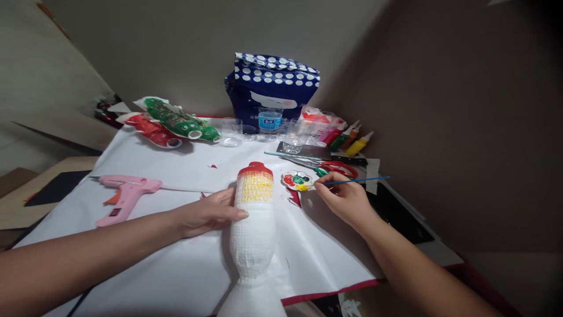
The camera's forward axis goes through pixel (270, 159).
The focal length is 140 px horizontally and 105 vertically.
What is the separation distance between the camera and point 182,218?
18.0cm

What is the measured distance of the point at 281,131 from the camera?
18.02 inches

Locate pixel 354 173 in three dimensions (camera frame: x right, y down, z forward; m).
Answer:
(0.237, 0.054, 0.389)

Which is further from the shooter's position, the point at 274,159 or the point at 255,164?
the point at 274,159

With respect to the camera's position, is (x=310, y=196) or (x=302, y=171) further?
(x=302, y=171)

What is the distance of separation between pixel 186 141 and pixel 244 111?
0.212m

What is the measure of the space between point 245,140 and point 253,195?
29.9 cm

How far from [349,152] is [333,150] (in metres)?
0.051

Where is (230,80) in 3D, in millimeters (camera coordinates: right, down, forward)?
(-112, -293, 387)

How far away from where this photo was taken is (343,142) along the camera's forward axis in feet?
1.499

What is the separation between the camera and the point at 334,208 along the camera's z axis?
0.228m

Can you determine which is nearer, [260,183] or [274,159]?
[260,183]

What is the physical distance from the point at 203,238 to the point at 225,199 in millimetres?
86

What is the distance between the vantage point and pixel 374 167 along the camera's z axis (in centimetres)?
39.9

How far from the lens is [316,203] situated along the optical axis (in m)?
0.301

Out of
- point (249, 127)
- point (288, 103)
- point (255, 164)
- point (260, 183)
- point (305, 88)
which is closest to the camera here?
point (260, 183)

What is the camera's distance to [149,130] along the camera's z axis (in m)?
0.343

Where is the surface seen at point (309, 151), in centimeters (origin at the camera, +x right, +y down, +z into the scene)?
(12.7, -3.4, 45.0)

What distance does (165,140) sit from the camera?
0.338m

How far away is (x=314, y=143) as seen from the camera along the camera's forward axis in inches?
19.21

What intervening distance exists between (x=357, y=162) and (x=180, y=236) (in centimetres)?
46.8

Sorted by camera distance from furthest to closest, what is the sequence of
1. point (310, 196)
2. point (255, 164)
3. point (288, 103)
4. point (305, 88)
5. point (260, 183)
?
point (288, 103)
point (305, 88)
point (310, 196)
point (255, 164)
point (260, 183)

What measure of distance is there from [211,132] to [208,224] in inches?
11.78
